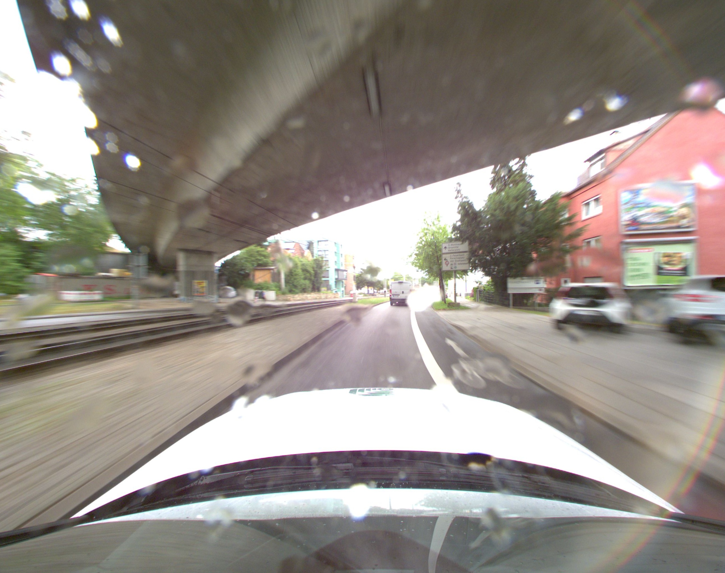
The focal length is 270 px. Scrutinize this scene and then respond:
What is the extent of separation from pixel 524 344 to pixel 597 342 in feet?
6.20

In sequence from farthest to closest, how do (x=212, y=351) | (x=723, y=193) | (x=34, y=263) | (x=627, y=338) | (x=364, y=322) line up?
(x=34, y=263) > (x=723, y=193) > (x=364, y=322) > (x=627, y=338) > (x=212, y=351)

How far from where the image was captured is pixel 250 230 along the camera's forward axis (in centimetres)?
2233

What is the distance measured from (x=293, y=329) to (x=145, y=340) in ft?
13.4

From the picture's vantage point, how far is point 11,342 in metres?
7.84

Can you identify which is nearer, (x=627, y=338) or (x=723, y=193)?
(x=627, y=338)

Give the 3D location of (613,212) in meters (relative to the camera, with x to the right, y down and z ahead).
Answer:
(15.70, -4.56, 17.32)

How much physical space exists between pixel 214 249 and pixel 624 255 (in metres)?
37.9

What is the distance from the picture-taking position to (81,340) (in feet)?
26.2

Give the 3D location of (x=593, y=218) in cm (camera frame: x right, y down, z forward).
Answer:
(1603, -461, 1922)

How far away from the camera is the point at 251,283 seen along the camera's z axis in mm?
49150

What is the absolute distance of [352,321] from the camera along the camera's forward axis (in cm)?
1198

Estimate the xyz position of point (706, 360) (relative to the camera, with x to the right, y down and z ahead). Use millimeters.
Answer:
(5997, 1322, 4802)

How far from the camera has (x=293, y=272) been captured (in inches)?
1940

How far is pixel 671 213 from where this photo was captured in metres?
16.4

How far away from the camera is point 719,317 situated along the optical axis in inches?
218

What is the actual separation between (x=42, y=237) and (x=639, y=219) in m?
59.7

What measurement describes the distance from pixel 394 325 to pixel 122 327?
35.4 feet

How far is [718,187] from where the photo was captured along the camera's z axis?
16.0 metres

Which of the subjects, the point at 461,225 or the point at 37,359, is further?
the point at 461,225

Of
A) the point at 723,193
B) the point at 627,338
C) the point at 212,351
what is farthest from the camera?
the point at 723,193

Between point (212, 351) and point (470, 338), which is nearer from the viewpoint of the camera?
point (212, 351)

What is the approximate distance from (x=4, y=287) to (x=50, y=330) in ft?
102
